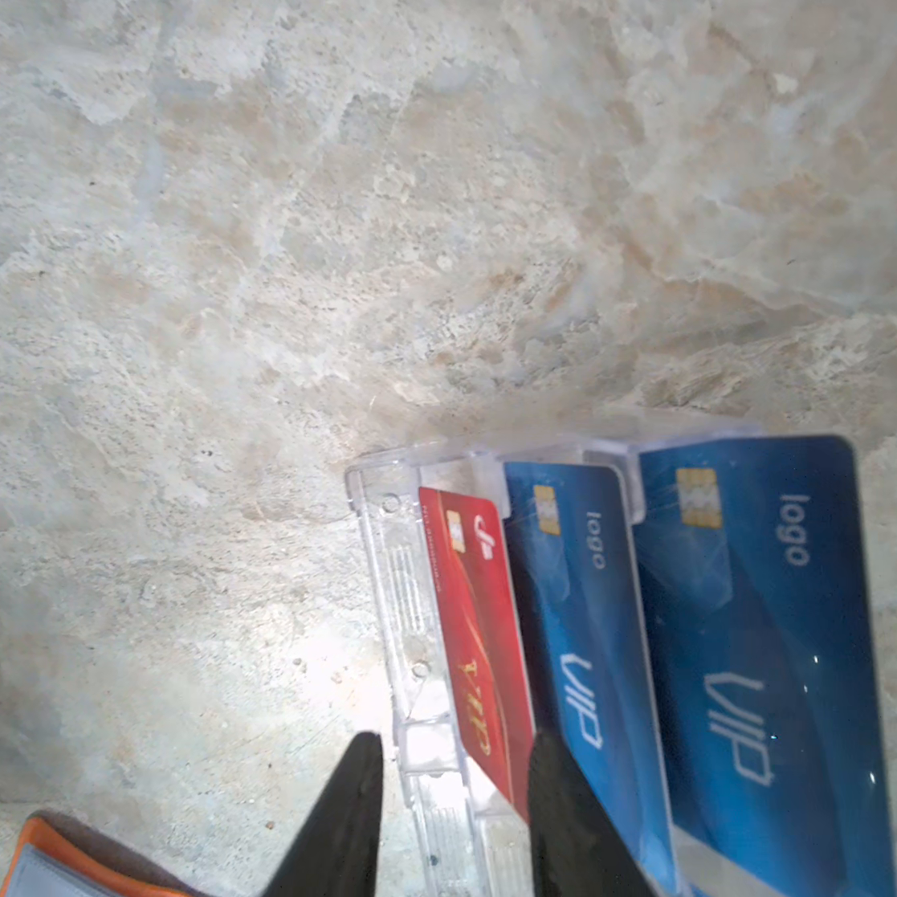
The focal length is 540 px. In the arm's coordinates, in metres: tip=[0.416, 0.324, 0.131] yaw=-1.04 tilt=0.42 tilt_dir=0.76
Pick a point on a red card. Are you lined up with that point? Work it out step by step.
Red card: at (475, 603)
Spot straight below the gripper: (462, 625)
Error right in the picture ≈ 0.004 m
Error up in the picture ≈ 0.008 m
Picture right, in the arm's axes = (cos(yaw), sin(yaw)) = (cos(-1.04), sin(-1.04)) = (0.506, -0.862)
Picture up, in the arm's axes = (-sin(yaw), cos(yaw)) = (0.862, 0.506)
Move = error right × picture right + error up × picture up = 0.004 × (0.506, -0.862) + 0.008 × (0.862, 0.506) = (0.009, 0.001) m
New position = tip + move = (0.416, 0.324) + (0.009, 0.001) = (0.425, 0.325) m
Distance to move = √(0.009² + 0.001²) = 0.009 m
Lined up (within 0.02 m)? 0.009 < 0.02, so yes
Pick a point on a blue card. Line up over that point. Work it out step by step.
Blue card: at (748, 540)
Spot straight below the gripper: (462, 625)
Error right in the picture ≈ 0.056 m
Error up in the picture ≈ 0.036 m
Picture right, in the arm's axes = (cos(yaw), sin(yaw)) = (cos(-1.04), sin(-1.04)) = (0.506, -0.862)
Picture up, in the arm's axes = (-sin(yaw), cos(yaw)) = (0.862, 0.506)
Move = error right × picture right + error up × picture up = 0.056 × (0.506, -0.862) + 0.036 × (0.862, 0.506) = (0.059, -0.030) m
New position = tip + move = (0.416, 0.324) + (0.059, -0.030) = (0.475, 0.294) m
Distance to move = √(0.059² + (-0.030)²) = 0.066 m
Lined up to begin with (within 0.02 m)? 0.066 ≥ 0.02, so no
